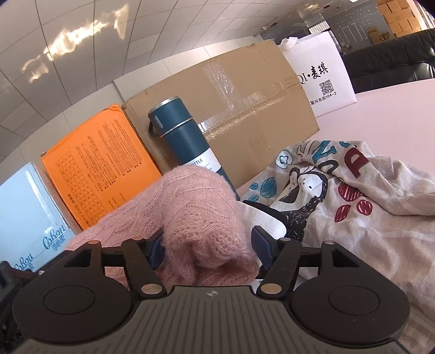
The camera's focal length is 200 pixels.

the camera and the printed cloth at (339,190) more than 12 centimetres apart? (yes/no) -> yes
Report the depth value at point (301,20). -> 404.2 centimetres
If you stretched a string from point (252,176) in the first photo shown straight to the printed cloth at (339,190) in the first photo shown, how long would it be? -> 27.4 centimetres
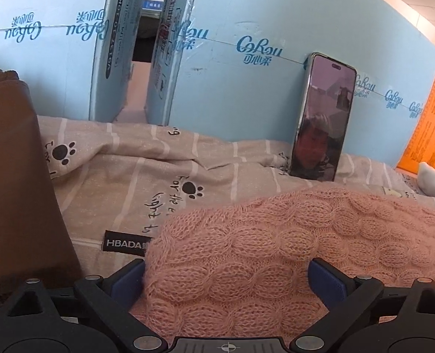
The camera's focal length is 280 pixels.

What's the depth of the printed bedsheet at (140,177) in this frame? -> 23.4 centimetres
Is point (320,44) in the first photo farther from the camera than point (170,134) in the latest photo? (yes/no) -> yes
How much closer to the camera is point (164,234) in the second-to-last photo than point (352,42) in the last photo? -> 18.6 centimetres
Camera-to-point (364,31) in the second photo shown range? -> 29.8 centimetres
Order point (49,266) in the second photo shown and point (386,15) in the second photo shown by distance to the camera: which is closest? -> point (49,266) in the second photo shown
